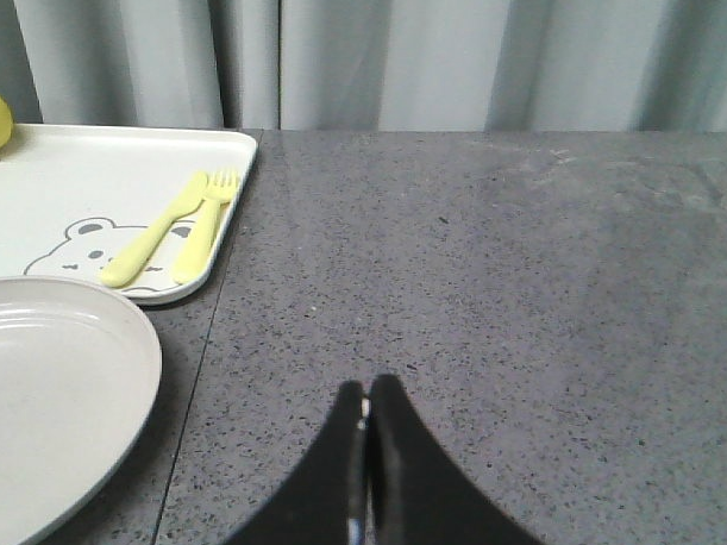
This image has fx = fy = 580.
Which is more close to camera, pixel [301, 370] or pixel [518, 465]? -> Pixel [518, 465].
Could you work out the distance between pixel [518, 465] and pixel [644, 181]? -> 37 cm.
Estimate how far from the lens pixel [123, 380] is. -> 32 cm.
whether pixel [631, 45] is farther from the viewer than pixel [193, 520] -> Yes.
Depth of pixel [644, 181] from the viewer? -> 56 cm.
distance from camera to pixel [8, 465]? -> 29 cm.
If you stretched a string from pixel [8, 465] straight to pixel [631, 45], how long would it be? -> 65 cm.
